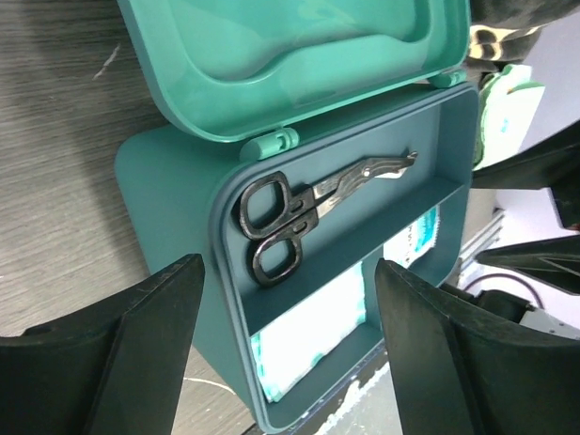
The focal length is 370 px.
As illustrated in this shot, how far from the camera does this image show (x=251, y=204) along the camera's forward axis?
6.51 inches

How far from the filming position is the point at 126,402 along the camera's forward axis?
0.081m

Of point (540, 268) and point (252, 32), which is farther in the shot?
point (540, 268)

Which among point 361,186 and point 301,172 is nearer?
point 301,172

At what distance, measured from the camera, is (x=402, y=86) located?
0.713 ft

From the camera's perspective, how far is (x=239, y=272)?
0.583ft

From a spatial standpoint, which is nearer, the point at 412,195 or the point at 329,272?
the point at 329,272

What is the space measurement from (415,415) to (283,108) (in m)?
0.127

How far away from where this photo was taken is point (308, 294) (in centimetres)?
18.9

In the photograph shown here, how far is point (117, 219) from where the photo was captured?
0.777 ft

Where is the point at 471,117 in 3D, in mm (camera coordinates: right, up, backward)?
(123, 68, -248)

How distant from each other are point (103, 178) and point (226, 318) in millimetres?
128

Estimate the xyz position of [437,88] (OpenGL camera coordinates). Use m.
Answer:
(0.088, 0.077, -0.218)

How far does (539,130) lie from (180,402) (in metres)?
0.751

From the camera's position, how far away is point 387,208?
25.0cm

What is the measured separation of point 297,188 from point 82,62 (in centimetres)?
13.6

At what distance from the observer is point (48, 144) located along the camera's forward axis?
0.199 metres

